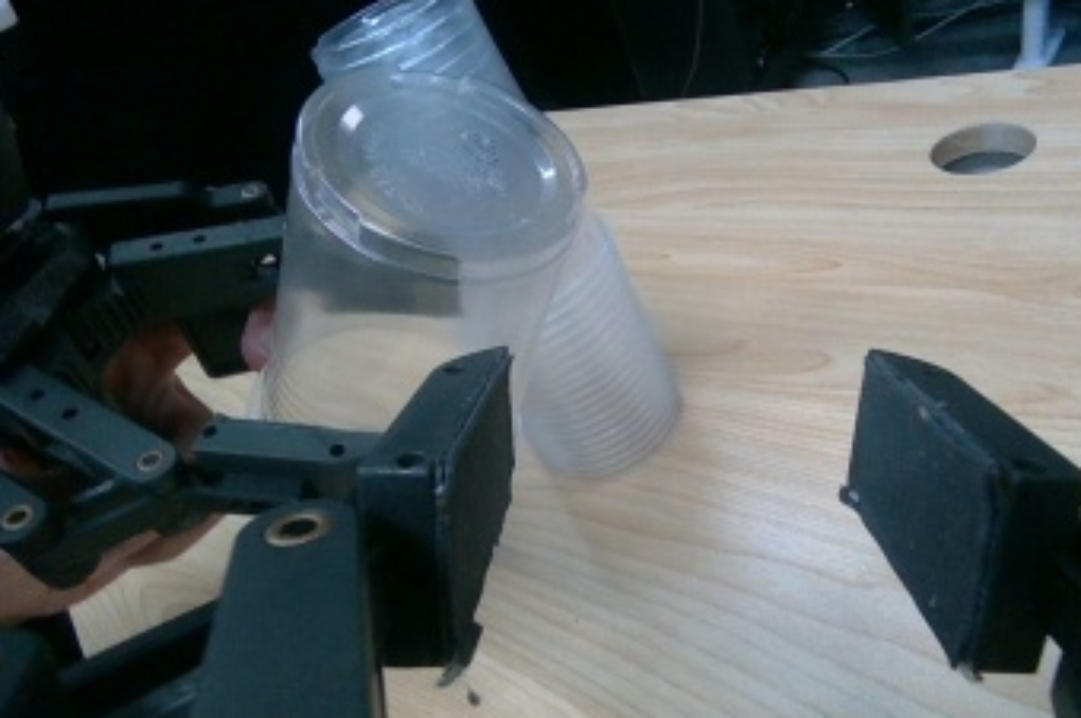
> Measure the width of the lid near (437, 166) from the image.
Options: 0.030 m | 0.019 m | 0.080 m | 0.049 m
0.049 m
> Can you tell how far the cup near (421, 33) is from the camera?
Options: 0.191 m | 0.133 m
0.191 m
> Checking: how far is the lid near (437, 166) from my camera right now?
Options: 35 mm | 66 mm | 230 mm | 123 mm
123 mm
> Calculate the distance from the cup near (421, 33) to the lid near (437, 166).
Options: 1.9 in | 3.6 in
3.6 in
